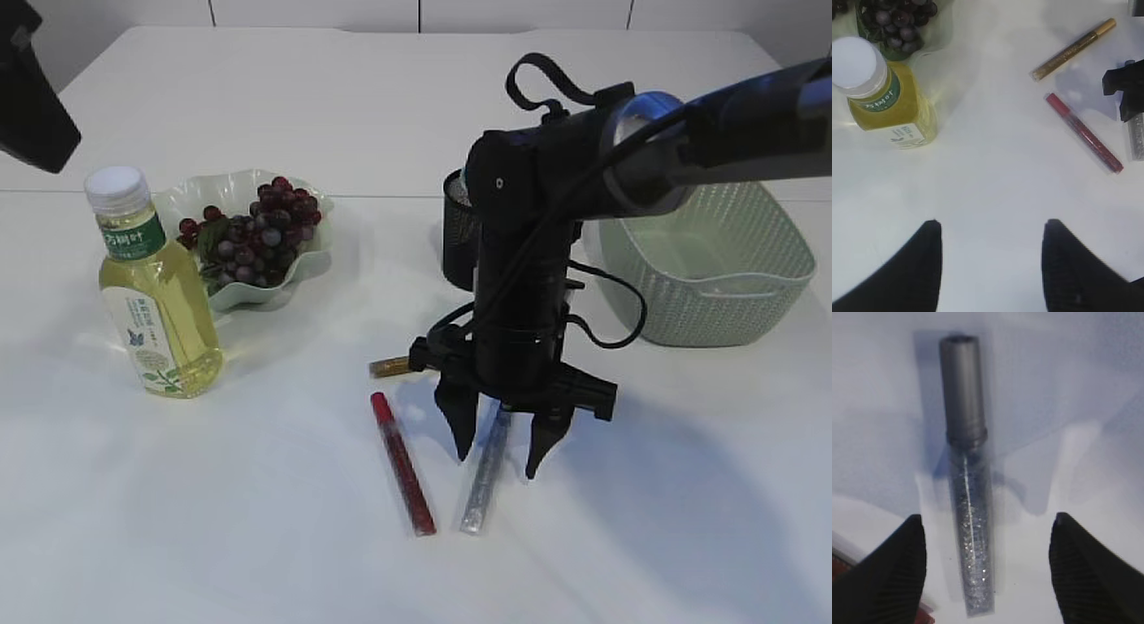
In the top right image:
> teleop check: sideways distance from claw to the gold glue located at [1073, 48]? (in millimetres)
107 millimetres right
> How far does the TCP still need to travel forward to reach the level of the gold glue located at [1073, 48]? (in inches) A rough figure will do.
14 inches
